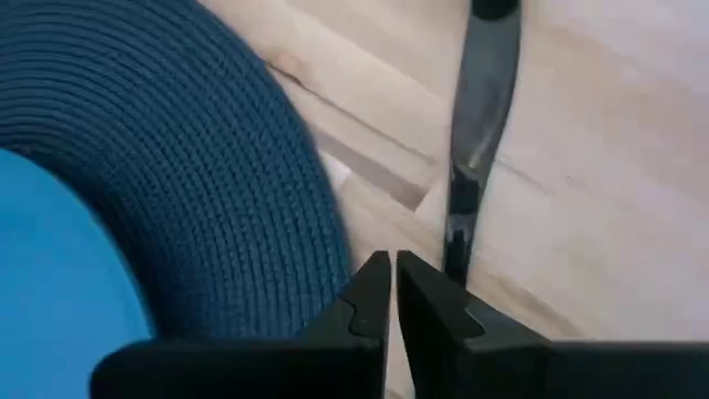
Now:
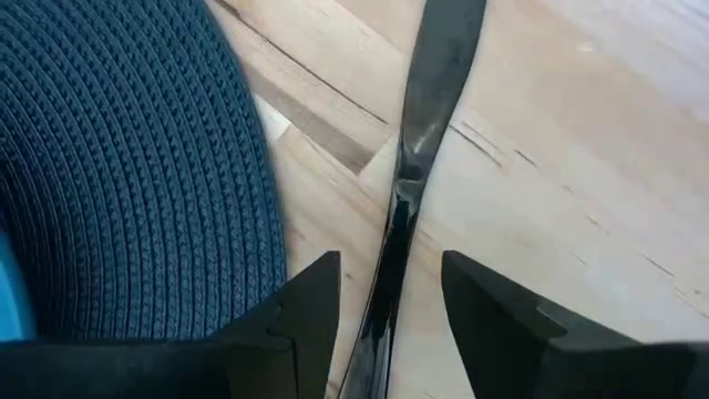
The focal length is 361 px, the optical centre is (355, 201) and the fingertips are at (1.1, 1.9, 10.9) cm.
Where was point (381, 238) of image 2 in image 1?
[441, 267]
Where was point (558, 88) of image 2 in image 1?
[601, 112]
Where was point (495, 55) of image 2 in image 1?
[533, 90]
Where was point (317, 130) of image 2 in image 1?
[374, 175]
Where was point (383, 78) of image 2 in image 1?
[428, 123]
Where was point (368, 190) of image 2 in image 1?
[424, 224]
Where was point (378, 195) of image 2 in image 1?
[434, 229]
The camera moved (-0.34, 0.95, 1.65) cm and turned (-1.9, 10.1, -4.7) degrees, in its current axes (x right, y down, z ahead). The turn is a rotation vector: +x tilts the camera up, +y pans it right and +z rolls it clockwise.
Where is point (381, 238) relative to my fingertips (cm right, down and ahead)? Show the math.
Match in image 1: (441, 267)
Lens distortion: small
With the camera's turn undone = (441, 267) rotated by (1.9, -10.1, 4.7) degrees = (371, 257)
Disparity in y = 257 - 238 = 19 px
Pixels from centre = 257 - 201 = 56 px
Depth = (focal length × move down - pixels from centre × move ahead) / disparity = (361 × 0.95 - 56 × 1.65) / 19 = (342.95 - 92.4) / 19 = 250.55 / 19 = 13.2 cm
Right of the camera = (x - centre x) × depth / focal length = (381 - 355) × 13.2 / 361 = 1.0 cm
Down from the camera = (y - centre y) × depth / focal length = (238 - 201) × 13.2 / 361 = 1.4 cm
From the fingertips = (right, down, depth) - fingertips = (1.0, 1.4, 13.2) - (1.1, 1.9, 10.9) = (-0.1, -0.5, 2.3) cm
If I closed now, would that point be between the fingertips? no
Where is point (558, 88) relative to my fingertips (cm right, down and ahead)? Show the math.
Match in image 1: (601, 112)
Lens distortion: small
With the camera's turn undone = (601, 112) rotated by (1.9, -10.1, 4.7) degrees = (525, 125)
Disparity in y = 125 - 88 = 37 px
Pixels from centre = 125 - 201 = -76 px
Depth = (focal length × move down - pixels from centre × move ahead) / disparity = (361 × 0.95 - (-76) × 1.65) / 37 = (342.95 - (-125.4)) / 37 = 468.35 / 37 = 12.7 cm
Right of the camera = (x - centre x) × depth / focal length = (558 - 355) × 12.7 / 361 = 7.1 cm
Down from the camera = (y - centre y) × depth / focal length = (88 - 201) × 12.7 / 361 = -4.0 cm
From the fingertips = (right, down, depth) - fingertips = (7.1, -4.0, 12.7) - (1.1, 1.9, 10.9) = (6.0, -5.9, 1.8) cm
If I closed now, would that point be between the fingertips? no
